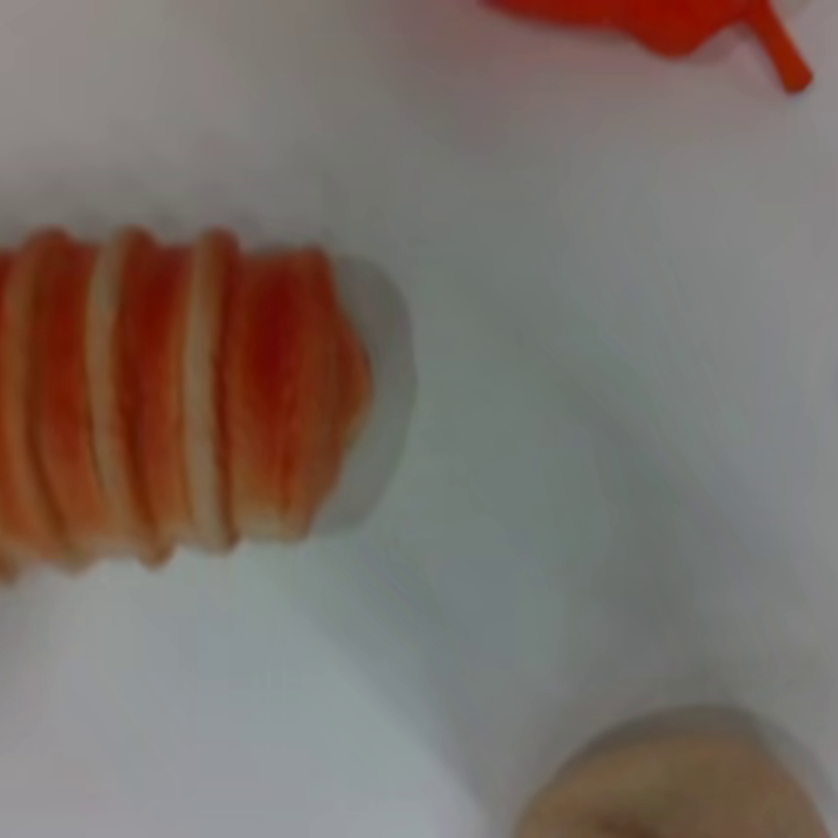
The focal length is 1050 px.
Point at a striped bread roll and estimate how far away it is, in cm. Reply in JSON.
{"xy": [109, 411], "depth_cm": 17.4}
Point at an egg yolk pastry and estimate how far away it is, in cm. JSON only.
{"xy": [674, 783], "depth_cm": 19.6}
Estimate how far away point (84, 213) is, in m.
0.213
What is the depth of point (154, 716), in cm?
20.8
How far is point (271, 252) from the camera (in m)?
0.211
